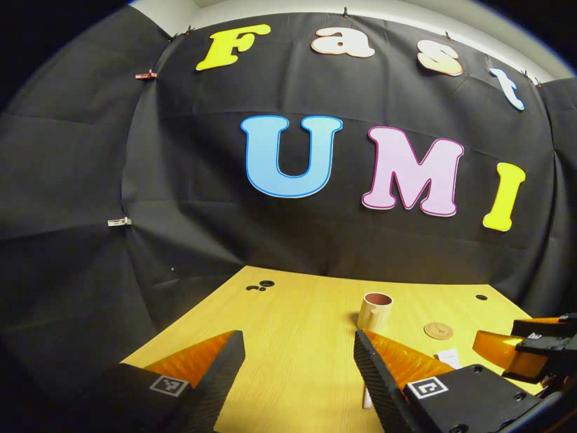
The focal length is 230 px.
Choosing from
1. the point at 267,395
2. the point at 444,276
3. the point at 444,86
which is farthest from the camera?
the point at 444,276

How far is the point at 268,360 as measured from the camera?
0.363 metres

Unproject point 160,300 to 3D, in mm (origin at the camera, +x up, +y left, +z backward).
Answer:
(-343, 494, -697)

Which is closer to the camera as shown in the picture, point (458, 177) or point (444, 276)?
point (458, 177)

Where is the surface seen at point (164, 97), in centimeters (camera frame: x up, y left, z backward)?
(58.8, 53.6, -73.0)

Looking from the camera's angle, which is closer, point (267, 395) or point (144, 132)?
point (267, 395)

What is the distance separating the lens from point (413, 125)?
0.630 meters

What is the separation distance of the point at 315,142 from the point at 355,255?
1.538 ft

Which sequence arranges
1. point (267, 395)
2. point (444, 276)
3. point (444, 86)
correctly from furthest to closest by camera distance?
point (444, 276) > point (444, 86) > point (267, 395)

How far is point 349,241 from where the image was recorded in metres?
0.767

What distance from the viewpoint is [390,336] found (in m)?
0.439

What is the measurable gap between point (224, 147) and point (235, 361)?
77.1 centimetres

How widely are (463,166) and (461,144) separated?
0.317 feet

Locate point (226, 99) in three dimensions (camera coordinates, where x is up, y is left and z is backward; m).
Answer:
(0.498, 0.234, -0.712)

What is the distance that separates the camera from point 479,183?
2.011 ft

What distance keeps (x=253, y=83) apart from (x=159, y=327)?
1.099 meters

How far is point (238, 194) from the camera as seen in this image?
787 mm

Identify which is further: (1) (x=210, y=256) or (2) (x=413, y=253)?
(1) (x=210, y=256)

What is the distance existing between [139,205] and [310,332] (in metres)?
0.738

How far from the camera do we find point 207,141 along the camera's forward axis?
2.474 ft

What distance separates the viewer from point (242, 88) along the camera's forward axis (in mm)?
697

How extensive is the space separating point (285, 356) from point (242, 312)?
0.661 feet

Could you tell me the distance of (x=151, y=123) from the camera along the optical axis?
2.352 feet
